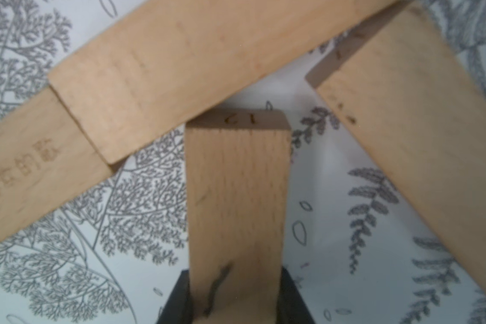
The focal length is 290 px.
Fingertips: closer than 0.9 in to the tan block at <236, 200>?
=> no
